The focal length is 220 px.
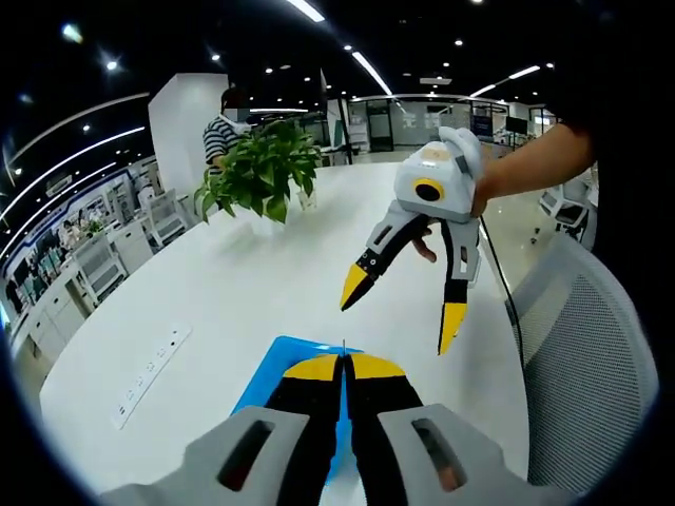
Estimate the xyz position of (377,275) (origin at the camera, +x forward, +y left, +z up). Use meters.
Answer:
(0.230, -0.037, -0.023)

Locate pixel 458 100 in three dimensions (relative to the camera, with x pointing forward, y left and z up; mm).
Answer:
(4293, -3104, 4094)

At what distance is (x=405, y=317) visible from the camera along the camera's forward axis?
33.7cm

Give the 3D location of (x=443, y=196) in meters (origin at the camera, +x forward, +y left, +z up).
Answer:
(0.173, -0.087, 0.049)

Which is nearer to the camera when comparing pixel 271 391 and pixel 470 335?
pixel 271 391

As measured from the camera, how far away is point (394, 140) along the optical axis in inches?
213.82

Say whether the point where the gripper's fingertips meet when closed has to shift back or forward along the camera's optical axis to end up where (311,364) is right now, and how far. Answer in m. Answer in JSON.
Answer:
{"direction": "back", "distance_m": 0.021}

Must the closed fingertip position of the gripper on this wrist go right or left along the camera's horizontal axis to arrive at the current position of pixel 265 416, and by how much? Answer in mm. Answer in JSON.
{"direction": "left", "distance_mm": 27}

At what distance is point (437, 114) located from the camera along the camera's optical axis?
472.8 cm

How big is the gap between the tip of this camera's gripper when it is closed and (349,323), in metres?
0.236

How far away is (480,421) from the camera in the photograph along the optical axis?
16.7 cm

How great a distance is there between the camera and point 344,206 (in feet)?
2.708

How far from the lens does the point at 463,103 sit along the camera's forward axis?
4278 mm

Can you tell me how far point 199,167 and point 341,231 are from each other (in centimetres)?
284.6

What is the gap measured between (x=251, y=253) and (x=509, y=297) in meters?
0.632

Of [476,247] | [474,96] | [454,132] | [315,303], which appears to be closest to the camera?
[454,132]

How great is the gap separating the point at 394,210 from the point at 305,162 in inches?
16.16

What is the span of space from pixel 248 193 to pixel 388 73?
17.429 ft

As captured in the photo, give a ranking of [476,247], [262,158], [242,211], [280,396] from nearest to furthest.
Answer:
[280,396], [476,247], [262,158], [242,211]

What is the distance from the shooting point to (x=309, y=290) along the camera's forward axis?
1.406ft

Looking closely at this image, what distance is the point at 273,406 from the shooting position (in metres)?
0.060

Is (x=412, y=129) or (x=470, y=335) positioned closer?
(x=470, y=335)

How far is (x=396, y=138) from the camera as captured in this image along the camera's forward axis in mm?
5393

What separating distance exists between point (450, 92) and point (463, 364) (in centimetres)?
655.5

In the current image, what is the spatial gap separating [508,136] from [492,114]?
1155mm

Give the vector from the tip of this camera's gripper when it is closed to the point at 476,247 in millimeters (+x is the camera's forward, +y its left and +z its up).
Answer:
(71, -125, 65)

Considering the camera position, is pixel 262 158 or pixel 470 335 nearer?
pixel 470 335
